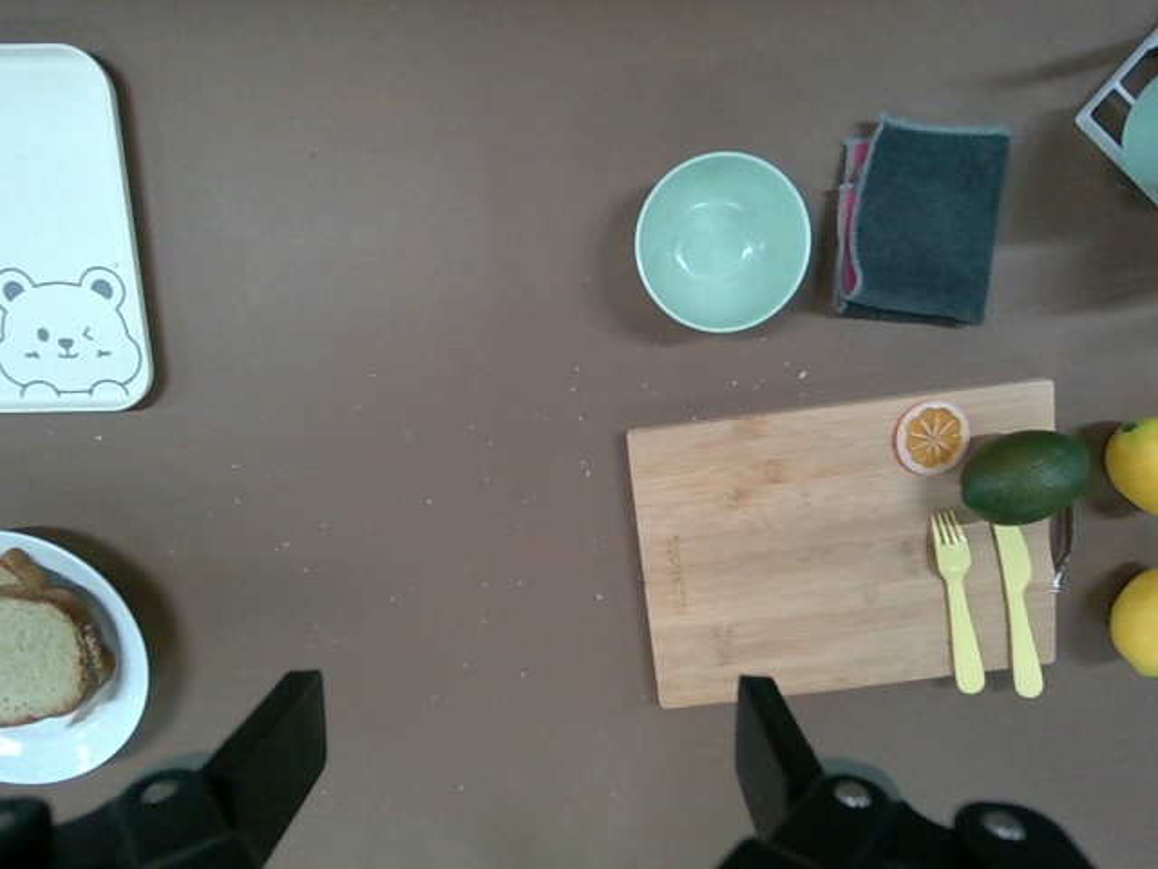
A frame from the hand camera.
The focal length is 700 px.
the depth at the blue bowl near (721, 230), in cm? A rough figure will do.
52 centimeters
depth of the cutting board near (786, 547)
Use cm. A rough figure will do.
56 centimeters
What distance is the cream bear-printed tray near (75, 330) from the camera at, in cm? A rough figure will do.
55 centimeters
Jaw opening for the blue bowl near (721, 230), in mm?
120 millimeters
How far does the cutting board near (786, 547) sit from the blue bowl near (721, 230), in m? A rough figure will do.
0.25 meters
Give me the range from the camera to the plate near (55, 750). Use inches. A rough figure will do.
23 inches
